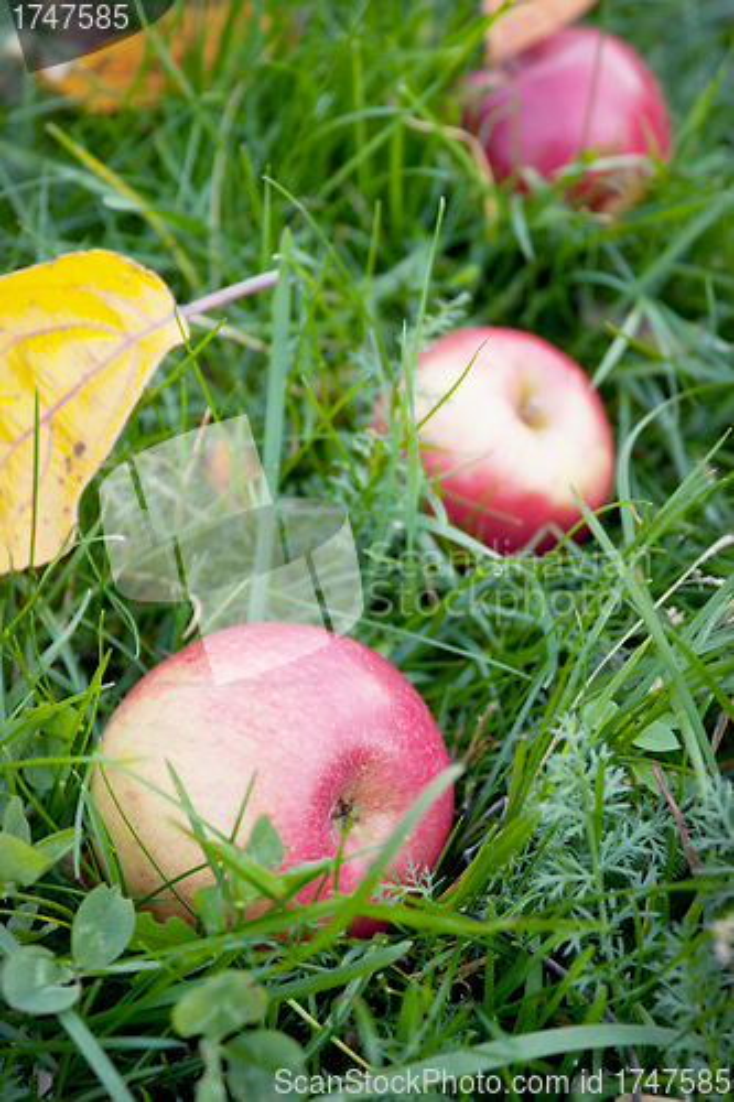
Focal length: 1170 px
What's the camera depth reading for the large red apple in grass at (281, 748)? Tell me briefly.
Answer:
Around 24.3 centimeters.
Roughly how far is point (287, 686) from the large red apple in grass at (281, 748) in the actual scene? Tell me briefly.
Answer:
Roughly 1.4 centimeters in a straight line.
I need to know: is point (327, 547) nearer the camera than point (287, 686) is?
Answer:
No.
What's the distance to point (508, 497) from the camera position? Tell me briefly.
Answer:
Maybe 31.8 centimeters.
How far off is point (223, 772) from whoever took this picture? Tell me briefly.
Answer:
Approximately 23.9 centimeters.
